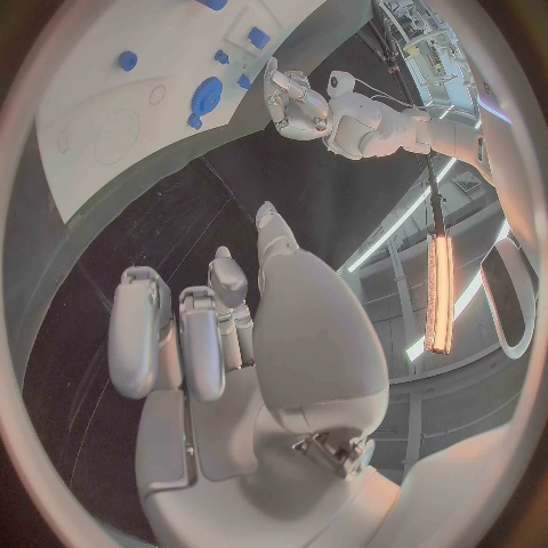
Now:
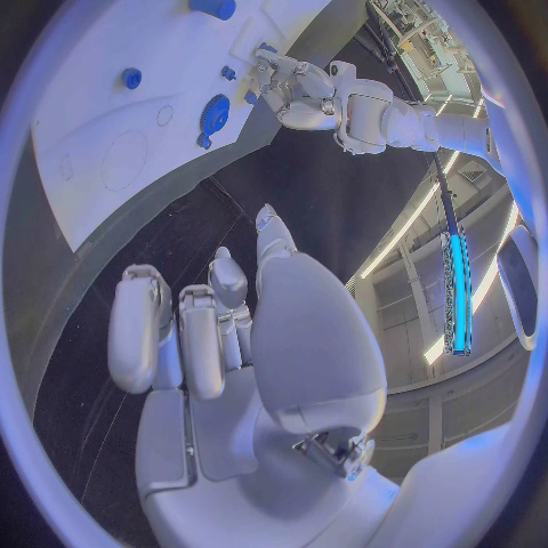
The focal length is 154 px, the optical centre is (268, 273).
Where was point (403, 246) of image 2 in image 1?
[392, 244]
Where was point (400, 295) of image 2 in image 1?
[385, 291]
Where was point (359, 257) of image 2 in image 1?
[346, 250]
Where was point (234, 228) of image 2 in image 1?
[223, 212]
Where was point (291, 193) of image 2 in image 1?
[282, 181]
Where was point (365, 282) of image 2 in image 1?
[353, 276]
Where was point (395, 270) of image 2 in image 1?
[382, 267]
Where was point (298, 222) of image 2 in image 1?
[288, 210]
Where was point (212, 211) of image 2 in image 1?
[202, 193]
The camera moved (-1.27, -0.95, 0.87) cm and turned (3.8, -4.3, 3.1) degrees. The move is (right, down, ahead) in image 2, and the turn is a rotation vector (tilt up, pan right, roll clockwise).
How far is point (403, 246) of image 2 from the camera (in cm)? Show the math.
In image 1: (392, 244)
Lens distortion: too large to triangulate
Depth by eye ≈ 210.2 cm
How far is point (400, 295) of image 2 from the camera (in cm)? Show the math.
In image 1: (385, 291)
Lens distortion: too large to triangulate
Depth by eye ≈ 217.5 cm
